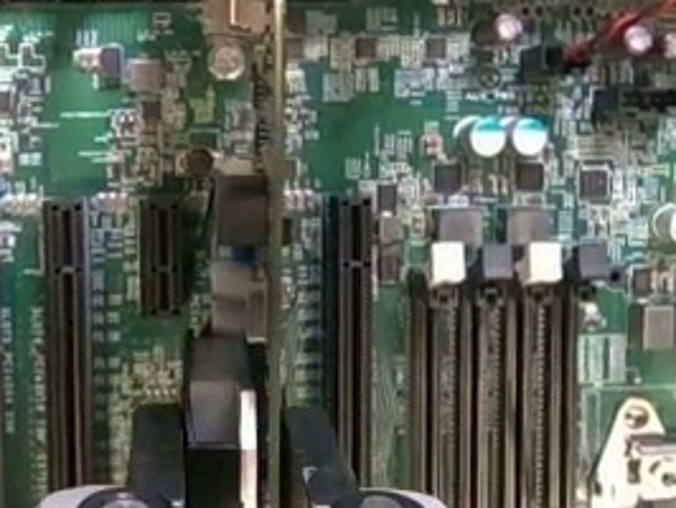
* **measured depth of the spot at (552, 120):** 23 centimeters
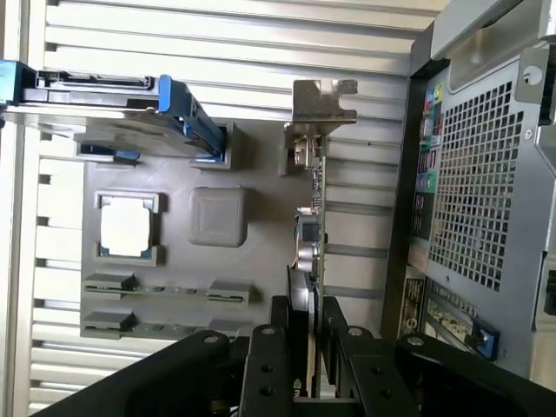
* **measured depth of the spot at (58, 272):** 32 centimeters
